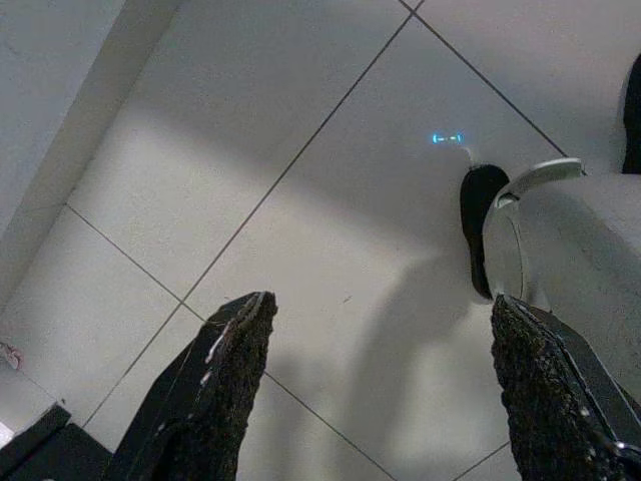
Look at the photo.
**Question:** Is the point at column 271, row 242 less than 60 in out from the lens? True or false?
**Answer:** True

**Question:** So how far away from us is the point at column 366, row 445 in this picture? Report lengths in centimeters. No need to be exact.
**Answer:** 70 cm

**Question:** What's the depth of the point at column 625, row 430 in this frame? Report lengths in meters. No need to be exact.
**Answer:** 0.07 m

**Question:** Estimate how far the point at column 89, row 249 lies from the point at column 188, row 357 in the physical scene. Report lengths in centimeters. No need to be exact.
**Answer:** 73 cm

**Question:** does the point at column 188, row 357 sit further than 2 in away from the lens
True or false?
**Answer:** True

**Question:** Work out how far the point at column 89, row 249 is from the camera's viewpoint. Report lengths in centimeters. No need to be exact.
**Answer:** 70 cm

